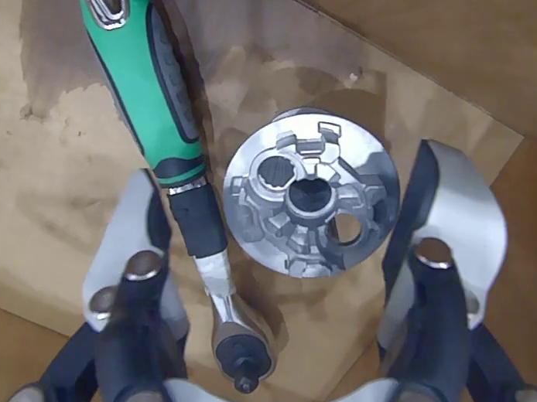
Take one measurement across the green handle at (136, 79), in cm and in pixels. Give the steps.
Real size: about 2.7 cm
Edges: (111, 90), (178, 63)
Size in pixels = sqrt((178 - 111)^2 + (90 - 63)^2) = 72 px
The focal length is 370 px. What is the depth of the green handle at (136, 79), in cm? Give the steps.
Distance = focal length * real size / size in pixels = 370 * 2.7 / 72 = 13.9 cm
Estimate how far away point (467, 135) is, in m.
0.17
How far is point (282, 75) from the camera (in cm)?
16.5
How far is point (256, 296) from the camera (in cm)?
20.1
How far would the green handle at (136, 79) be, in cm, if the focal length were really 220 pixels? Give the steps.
Distance = focal length * real size / size in pixels = 220 * 2.7 / 72 = 8.2 cm
